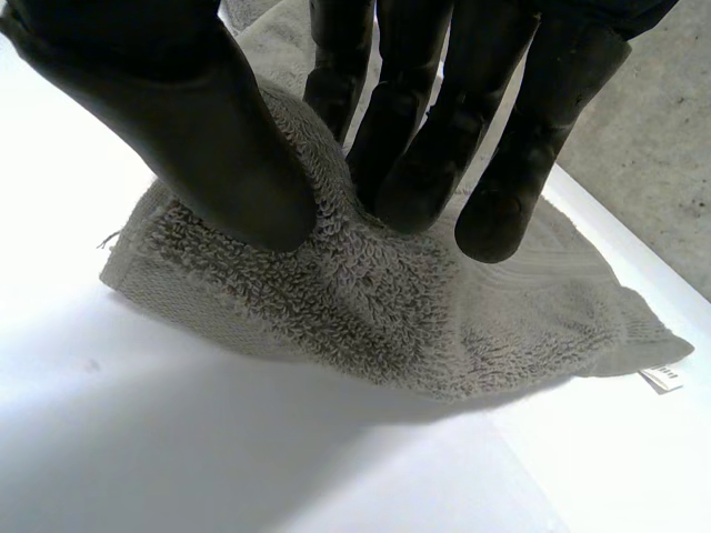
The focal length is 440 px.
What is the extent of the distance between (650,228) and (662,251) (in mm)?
34

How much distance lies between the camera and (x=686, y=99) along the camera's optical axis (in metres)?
0.544

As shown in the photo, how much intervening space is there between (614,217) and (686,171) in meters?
0.095

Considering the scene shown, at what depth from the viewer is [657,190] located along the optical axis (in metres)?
0.574

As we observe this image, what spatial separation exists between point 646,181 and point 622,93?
12.4 centimetres

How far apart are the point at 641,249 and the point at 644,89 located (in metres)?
0.212

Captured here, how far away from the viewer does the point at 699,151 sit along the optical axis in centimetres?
54.0

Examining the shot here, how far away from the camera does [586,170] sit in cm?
63.0

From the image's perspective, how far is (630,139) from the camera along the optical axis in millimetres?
589

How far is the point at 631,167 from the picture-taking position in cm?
59.1

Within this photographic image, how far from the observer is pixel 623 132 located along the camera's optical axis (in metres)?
0.593

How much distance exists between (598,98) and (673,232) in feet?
0.690

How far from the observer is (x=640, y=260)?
20.98 inches

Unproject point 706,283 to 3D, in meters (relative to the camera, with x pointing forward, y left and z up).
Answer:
(0.547, -0.448, -0.026)

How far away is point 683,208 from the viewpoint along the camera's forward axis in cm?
55.6

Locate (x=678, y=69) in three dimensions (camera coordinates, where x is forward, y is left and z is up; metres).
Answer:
(0.547, -0.412, 0.244)

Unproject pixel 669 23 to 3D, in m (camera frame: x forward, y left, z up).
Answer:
(0.548, -0.401, 0.302)
